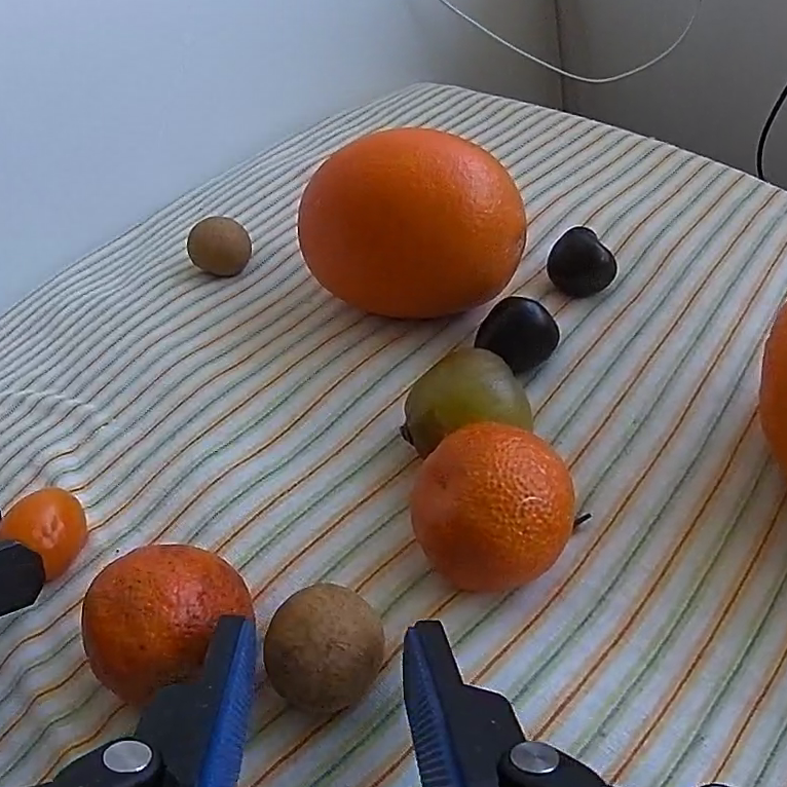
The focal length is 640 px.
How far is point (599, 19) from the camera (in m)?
0.367
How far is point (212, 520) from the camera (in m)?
0.176
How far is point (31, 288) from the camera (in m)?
0.295
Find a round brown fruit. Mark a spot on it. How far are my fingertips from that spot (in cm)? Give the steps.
Where the fingertips would meet: pixel (325, 653), depth ≈ 12.9 cm
Round brown fruit: pixel (326, 637), depth ≈ 12.3 cm
Forward = object depth − fingertip depth = 12.3 − 12.9 = -0.6 cm
Right of the fingertips ≈ 0.0 cm
Down from the fingertips ≈ -0.5 cm
Straight-line distance = √(forward² + right² + down²) = √((-0.6)² + 0.0² + (-0.5)²) = 0.8 cm
